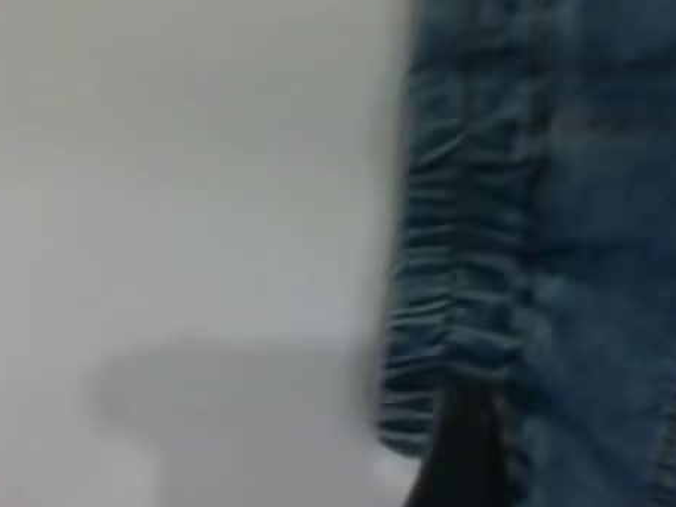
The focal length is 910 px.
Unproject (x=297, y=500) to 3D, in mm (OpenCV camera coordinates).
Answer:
(-12, 76, 281)

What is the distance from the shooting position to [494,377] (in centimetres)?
27.6

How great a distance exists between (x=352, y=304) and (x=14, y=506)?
0.117 m

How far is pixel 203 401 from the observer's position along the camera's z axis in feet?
0.931

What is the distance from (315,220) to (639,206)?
0.103 metres

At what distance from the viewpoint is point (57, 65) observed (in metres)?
0.300

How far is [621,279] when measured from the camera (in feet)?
0.938

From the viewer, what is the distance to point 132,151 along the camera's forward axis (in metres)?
0.297

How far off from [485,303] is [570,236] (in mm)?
34

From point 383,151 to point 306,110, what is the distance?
0.029m

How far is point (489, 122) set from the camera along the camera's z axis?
284 millimetres

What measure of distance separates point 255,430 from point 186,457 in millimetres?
22

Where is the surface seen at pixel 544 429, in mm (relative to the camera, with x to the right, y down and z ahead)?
(63, 54, 278)

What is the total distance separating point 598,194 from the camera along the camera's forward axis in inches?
11.05

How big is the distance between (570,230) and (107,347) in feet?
0.486

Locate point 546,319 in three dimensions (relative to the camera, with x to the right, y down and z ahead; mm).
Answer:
(65, 21, 281)

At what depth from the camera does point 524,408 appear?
277 mm

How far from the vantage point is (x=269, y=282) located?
293mm
